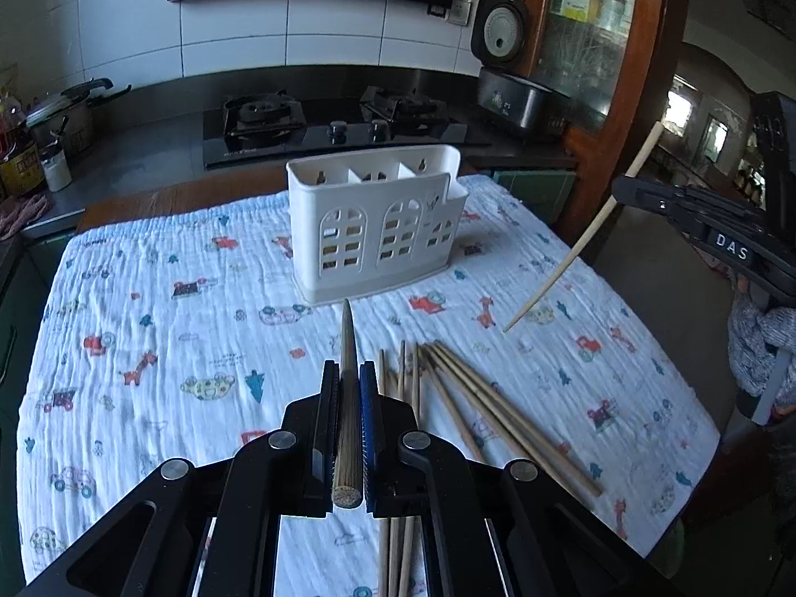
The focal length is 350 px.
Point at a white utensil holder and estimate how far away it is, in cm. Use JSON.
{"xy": [375, 224], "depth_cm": 32.5}
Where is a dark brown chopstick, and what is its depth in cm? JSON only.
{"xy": [347, 370], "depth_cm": 12.4}
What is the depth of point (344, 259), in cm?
34.5
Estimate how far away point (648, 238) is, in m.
1.054
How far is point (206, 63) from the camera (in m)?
0.846
